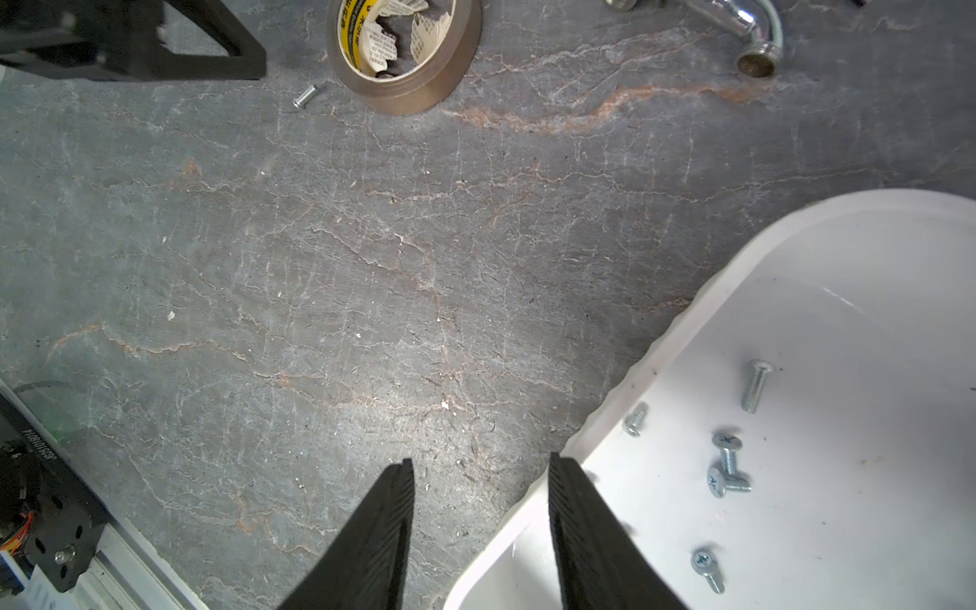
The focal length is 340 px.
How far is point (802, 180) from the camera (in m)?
0.17
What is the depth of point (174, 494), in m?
0.26
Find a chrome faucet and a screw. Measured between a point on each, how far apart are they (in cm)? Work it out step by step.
Chrome faucet: pixel (754, 26), depth: about 15.9 cm
Screw: pixel (760, 367), depth: about 15.9 cm
Difference in the image plane: about 14.8 cm
Depth difference = 15.9 - 15.9 = 0.0 cm
Distance = sqrt(difference in the image plane^2 + depth difference^2) = sqrt(14.8^2 + 0.0^2) = 14.8 cm
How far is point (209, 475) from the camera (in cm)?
25.0
